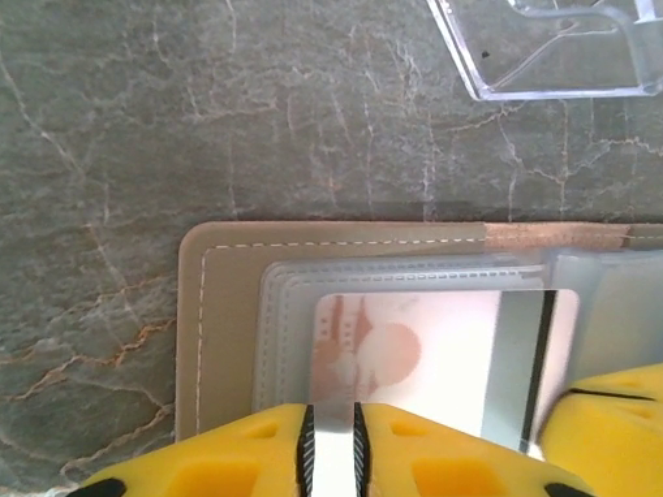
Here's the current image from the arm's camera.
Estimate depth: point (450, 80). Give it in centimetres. 9
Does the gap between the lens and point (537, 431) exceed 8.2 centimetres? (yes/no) Yes.
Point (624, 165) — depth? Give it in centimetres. 12
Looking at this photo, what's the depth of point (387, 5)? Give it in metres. 0.08
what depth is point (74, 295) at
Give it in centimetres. 8
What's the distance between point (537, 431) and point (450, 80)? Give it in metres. 0.08
